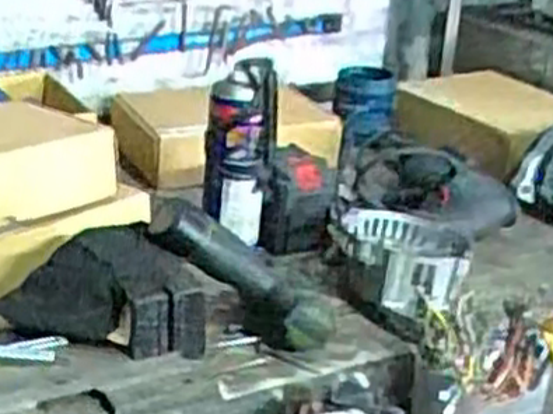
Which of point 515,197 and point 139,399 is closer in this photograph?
point 139,399

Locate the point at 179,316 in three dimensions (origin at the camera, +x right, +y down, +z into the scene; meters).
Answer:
(-0.086, 0.098, 0.881)

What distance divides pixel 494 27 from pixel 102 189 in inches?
34.72

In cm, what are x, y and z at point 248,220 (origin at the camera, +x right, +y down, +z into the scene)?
(-3.2, 1.5, 112.4)

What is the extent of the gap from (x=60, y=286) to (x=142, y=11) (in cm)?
69.1

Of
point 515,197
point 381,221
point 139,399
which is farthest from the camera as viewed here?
point 515,197

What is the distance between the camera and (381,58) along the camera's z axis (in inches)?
72.93

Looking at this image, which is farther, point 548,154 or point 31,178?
point 548,154

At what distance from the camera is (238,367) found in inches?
36.58

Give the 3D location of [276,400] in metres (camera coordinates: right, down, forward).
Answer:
(-0.001, 0.175, 0.904)

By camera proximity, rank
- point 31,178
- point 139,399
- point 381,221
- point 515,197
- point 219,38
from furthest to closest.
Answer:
point 219,38, point 515,197, point 381,221, point 31,178, point 139,399

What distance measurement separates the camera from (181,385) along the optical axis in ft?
2.871

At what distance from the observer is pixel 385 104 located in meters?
1.522

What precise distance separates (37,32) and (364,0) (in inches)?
23.13

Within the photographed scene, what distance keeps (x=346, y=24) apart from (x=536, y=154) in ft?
1.619

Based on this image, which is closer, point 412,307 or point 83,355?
point 83,355

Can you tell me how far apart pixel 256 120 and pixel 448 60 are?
107.6 centimetres

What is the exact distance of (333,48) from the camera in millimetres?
1692

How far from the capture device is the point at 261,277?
3.166 feet

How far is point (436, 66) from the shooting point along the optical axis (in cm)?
203.2

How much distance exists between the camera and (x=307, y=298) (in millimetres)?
948

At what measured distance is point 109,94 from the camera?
1.492 metres

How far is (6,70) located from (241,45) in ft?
1.304
